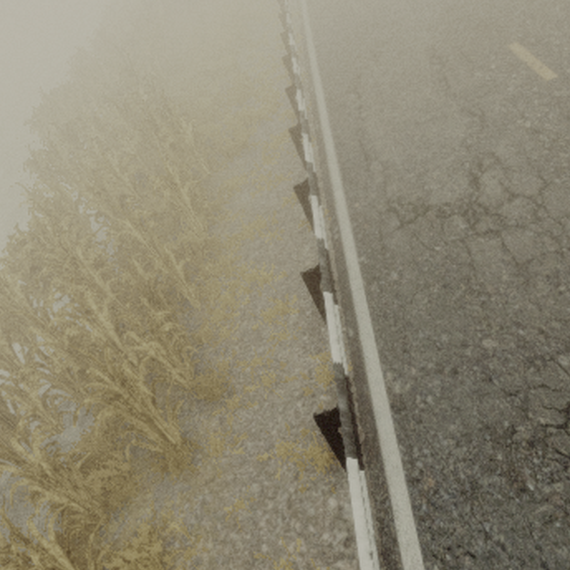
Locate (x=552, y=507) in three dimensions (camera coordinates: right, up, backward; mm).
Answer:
(2028, -1693, -4754)

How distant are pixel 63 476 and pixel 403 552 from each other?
3.67 m

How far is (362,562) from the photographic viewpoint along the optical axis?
4120 mm

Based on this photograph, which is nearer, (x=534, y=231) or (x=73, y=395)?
(x=534, y=231)

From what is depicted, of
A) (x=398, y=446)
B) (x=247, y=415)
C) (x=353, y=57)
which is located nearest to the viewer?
(x=398, y=446)

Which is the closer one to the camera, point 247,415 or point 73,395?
point 247,415

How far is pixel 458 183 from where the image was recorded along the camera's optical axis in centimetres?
793

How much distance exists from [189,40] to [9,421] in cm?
1883

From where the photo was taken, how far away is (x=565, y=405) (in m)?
5.26

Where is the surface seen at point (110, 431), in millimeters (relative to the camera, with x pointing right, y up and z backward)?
(-2237, -1822, -6683)

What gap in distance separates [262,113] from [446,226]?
683 centimetres

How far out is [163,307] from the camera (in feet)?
23.9

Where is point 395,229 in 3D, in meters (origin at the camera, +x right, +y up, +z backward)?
(1.50, 0.83, -7.79)

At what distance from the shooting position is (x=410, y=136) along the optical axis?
9291 millimetres

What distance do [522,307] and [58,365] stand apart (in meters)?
6.09

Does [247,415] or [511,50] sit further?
[511,50]

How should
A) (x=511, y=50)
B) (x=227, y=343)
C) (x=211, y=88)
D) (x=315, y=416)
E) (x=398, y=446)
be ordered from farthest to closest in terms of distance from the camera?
(x=211, y=88) > (x=511, y=50) > (x=227, y=343) > (x=398, y=446) > (x=315, y=416)

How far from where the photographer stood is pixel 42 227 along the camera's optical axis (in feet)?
31.7

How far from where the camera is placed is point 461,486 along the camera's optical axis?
5117mm

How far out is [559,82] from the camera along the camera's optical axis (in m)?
8.71

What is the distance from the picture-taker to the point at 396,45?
1221 centimetres

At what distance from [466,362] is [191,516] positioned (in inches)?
132

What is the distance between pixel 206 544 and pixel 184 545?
0.83 feet
